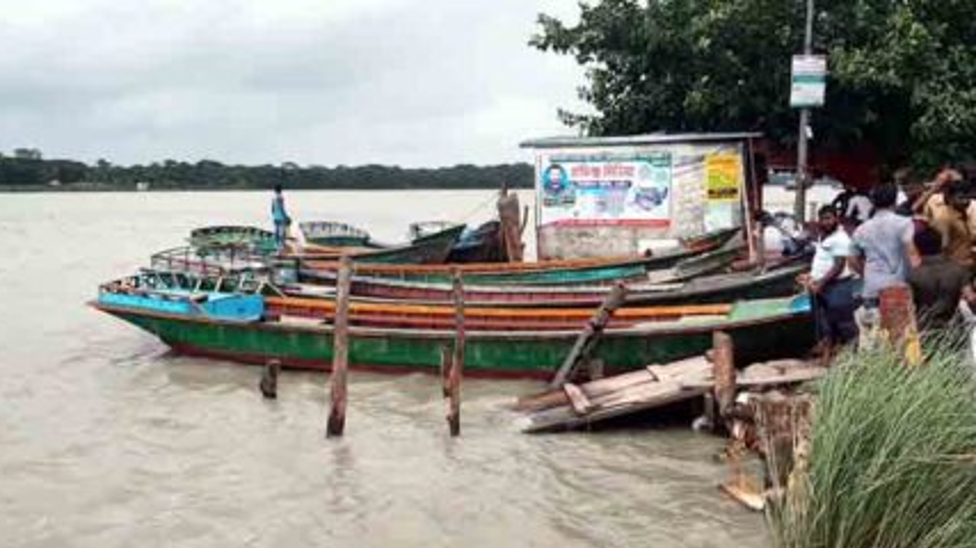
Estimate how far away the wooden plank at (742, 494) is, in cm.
832.0
